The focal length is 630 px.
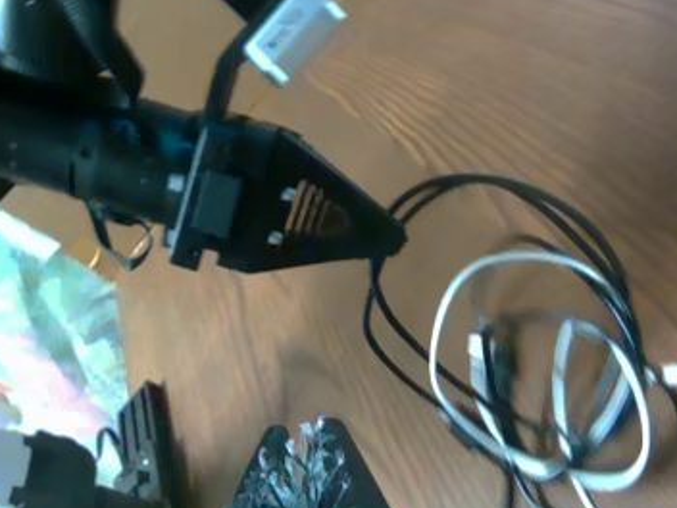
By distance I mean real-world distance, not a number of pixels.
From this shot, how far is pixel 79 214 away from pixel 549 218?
76.4 centimetres

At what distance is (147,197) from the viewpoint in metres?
0.27

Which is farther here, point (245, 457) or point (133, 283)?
point (133, 283)

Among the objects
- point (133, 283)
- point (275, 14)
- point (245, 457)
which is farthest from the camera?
point (133, 283)

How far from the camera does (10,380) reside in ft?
3.50

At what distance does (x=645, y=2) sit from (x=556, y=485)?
1.232ft

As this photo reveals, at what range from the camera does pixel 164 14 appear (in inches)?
34.16

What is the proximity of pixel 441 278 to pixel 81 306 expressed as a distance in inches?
29.86

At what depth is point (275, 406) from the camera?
56.2 cm

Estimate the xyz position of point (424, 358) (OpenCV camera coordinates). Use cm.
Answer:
(6.3, 7.9, 47.4)

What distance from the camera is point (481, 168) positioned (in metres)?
0.54

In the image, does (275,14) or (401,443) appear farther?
(401,443)

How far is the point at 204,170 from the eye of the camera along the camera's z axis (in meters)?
0.25

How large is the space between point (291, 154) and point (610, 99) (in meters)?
0.31

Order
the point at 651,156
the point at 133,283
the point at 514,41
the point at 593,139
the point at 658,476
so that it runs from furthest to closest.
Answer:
the point at 133,283, the point at 514,41, the point at 593,139, the point at 651,156, the point at 658,476

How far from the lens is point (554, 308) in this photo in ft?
1.38

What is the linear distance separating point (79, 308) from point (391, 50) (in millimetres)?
679

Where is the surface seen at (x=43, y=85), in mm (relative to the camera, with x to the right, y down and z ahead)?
(-125, -71, 256)

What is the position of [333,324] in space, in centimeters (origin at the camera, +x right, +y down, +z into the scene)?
(-0.6, 6.3, 56.6)

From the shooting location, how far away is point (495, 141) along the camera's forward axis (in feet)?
1.79

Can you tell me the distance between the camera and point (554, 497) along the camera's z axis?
356 mm

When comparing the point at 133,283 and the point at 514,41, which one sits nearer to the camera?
the point at 514,41

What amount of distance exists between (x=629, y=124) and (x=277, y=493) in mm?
453
